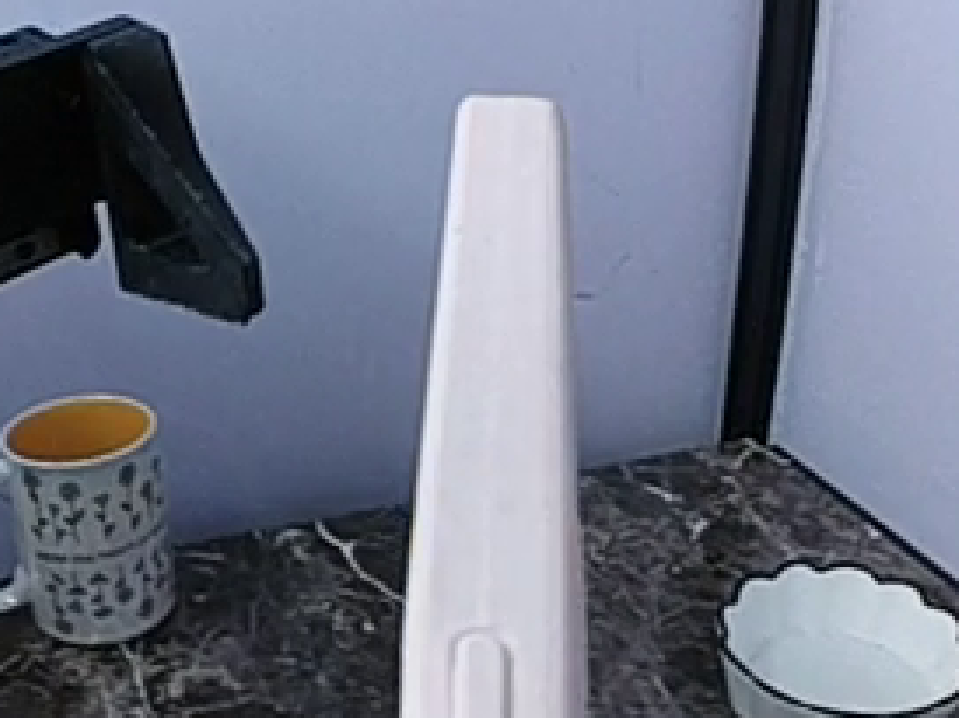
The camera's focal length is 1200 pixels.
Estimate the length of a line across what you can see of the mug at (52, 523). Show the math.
Actual size ≈ 13.0 cm
Endpoints: (40, 407), (64, 637)
Size in the image = √((64 − 40)² + (637 − 407)²) = 231 px
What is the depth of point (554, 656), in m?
0.076
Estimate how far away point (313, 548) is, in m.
0.749
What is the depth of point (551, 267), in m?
0.107
